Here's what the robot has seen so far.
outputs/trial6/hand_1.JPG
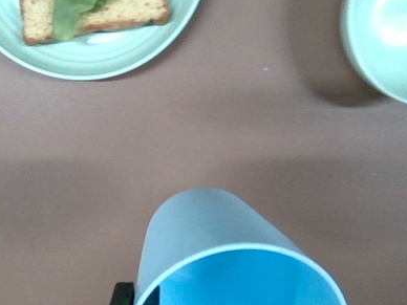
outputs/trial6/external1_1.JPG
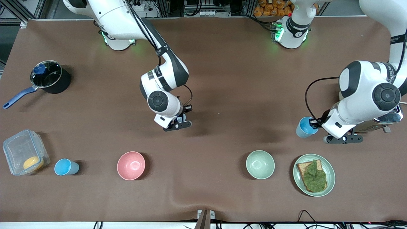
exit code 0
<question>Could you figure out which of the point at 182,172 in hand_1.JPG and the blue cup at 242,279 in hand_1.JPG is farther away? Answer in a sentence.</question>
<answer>Between the point at 182,172 in hand_1.JPG and the blue cup at 242,279 in hand_1.JPG, the object deeper in the scene is the point at 182,172 in hand_1.JPG.</answer>
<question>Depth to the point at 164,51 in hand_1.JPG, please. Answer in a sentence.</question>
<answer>The z-distance from the camera to the point at 164,51 in hand_1.JPG is 34.2 centimetres.</answer>
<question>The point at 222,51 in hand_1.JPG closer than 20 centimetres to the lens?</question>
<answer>No</answer>
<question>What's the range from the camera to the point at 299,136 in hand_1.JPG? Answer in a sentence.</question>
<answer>The point at 299,136 in hand_1.JPG lies at roughly 36.5 centimetres from the camera.</answer>
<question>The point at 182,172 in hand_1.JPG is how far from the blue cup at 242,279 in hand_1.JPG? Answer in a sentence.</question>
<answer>From the blue cup at 242,279 in hand_1.JPG to the point at 182,172 in hand_1.JPG it is 16.9 centimetres.</answer>
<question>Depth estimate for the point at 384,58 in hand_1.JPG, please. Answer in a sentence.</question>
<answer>Relative to the camera, the point at 384,58 in hand_1.JPG sits at a depth of 34.3 centimetres.</answer>
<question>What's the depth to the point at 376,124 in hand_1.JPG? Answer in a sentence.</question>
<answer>The point at 376,124 in hand_1.JPG lies at roughly 37.0 centimetres from the camera.</answer>
